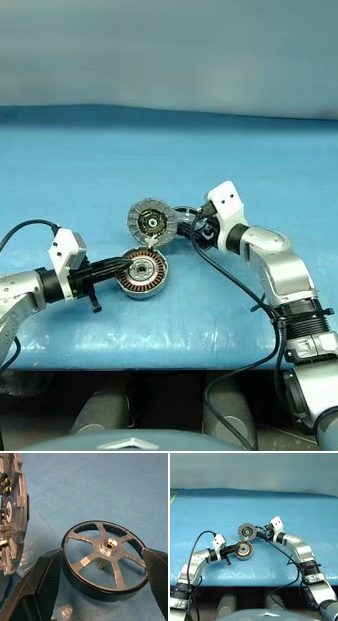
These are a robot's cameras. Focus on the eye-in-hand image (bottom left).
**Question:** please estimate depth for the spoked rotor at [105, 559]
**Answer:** 119 mm.

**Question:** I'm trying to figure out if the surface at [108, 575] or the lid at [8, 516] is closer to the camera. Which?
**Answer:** The lid at [8, 516].

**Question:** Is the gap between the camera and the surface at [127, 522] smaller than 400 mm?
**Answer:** Yes.

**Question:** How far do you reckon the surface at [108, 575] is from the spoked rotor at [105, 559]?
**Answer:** 30 mm.

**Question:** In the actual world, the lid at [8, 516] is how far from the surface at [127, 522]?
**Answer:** 144 mm.

